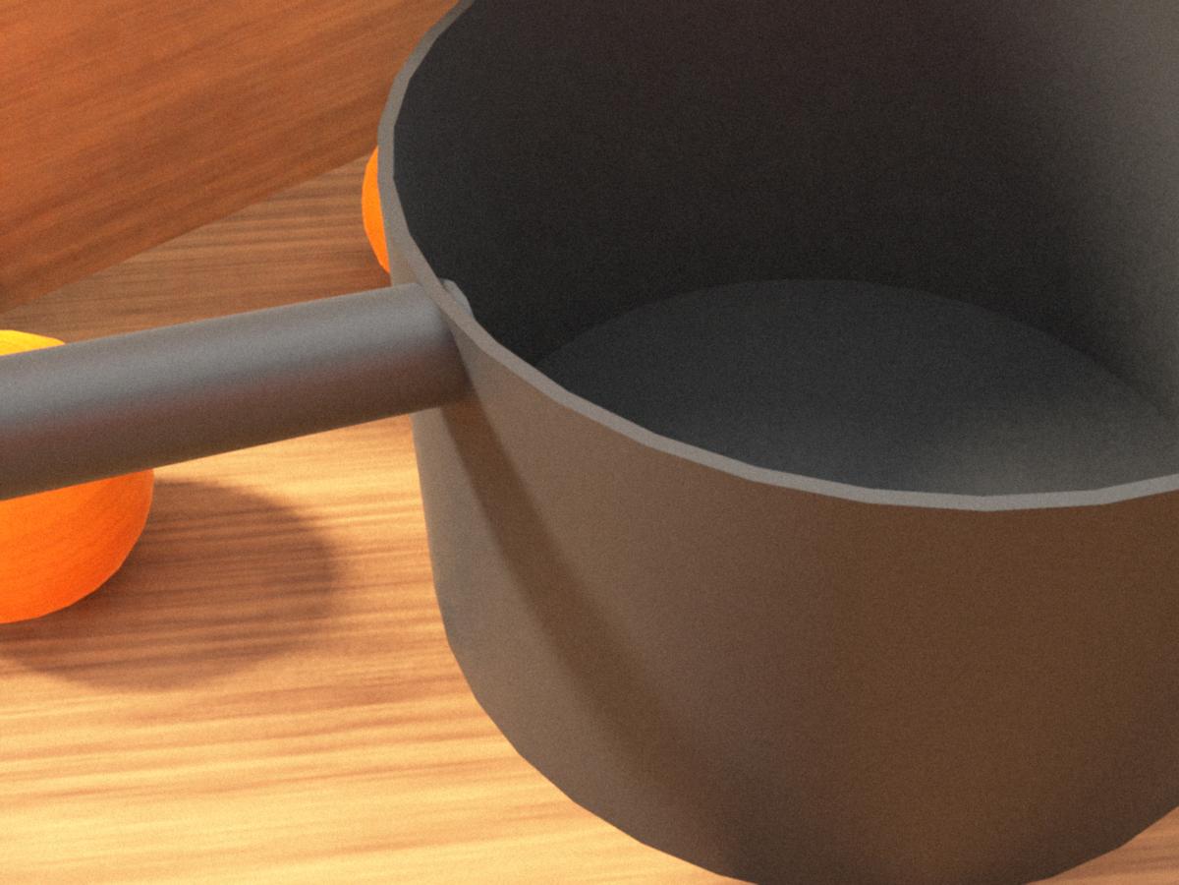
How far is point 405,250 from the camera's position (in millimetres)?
292

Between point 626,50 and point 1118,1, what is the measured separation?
114mm

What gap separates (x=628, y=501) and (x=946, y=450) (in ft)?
0.549

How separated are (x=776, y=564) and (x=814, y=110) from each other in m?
0.196

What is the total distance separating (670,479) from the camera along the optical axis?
0.851 ft

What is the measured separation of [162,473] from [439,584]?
0.304ft

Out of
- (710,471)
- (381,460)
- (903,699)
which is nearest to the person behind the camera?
(710,471)

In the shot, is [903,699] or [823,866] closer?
[903,699]

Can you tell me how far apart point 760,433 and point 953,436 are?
0.048 m

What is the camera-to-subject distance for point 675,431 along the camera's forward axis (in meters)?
0.419

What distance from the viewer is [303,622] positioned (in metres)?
0.380

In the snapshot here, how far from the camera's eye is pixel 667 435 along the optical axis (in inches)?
16.47

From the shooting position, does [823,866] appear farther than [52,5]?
No

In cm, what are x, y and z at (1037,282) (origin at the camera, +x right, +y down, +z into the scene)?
(11.8, -4.2, 43.9)

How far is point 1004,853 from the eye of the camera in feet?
1.049

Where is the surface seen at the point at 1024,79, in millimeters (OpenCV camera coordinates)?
(106, -88, 407)

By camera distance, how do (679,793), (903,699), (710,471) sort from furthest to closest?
(679,793) > (903,699) > (710,471)

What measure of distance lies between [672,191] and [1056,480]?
4.78 inches

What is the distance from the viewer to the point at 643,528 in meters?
0.271

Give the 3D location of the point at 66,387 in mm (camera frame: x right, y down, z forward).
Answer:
(-79, -8, 251)

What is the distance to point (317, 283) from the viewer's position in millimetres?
468

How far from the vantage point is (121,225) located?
46.9cm
